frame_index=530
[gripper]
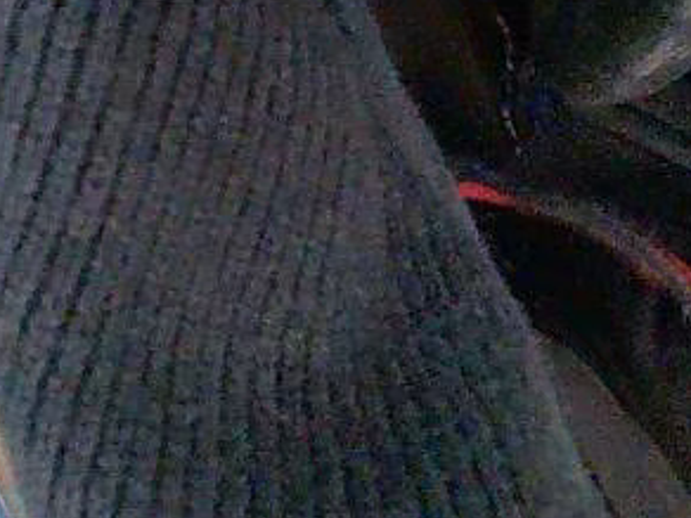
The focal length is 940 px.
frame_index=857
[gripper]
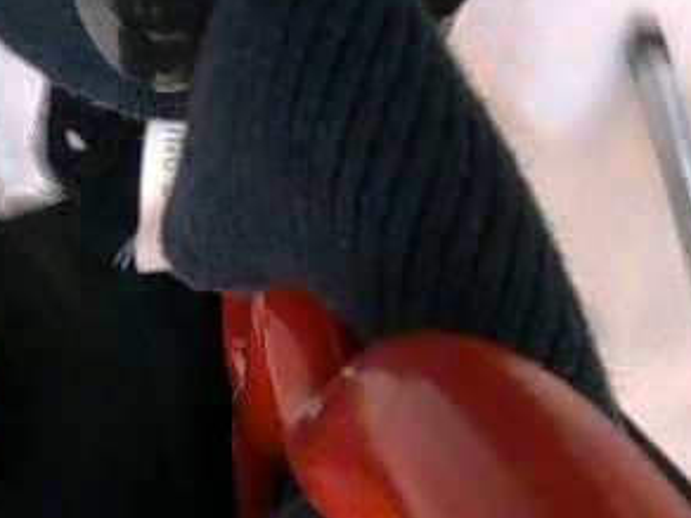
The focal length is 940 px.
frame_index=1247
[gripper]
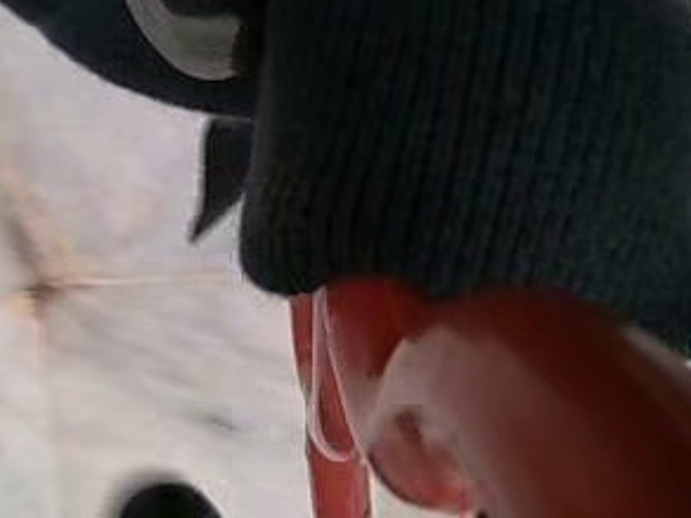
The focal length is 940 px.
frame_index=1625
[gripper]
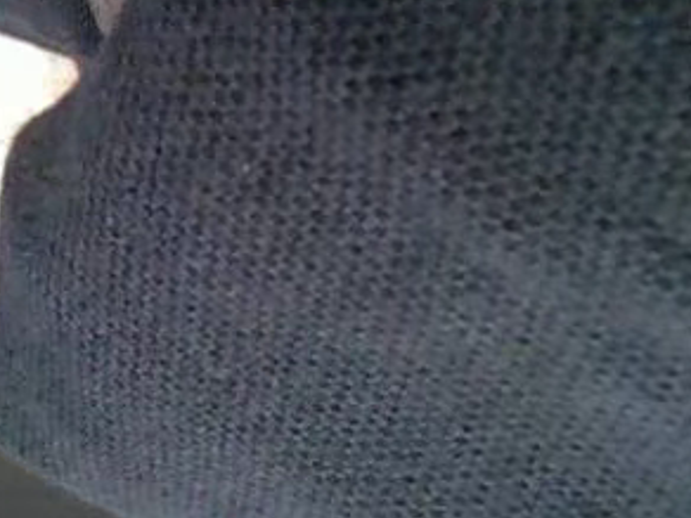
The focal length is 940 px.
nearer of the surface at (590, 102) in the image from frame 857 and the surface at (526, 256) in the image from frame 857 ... the surface at (526, 256) in the image from frame 857
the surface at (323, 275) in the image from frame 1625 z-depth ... 6.2 centimeters
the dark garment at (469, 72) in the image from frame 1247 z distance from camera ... 5.8 centimeters
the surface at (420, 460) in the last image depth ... 6.6 centimeters
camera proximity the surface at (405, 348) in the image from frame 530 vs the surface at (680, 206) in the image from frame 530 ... the surface at (405, 348) in the image from frame 530
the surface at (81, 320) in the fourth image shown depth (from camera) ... 6.6 centimeters
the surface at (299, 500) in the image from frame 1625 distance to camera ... 6.8 centimeters
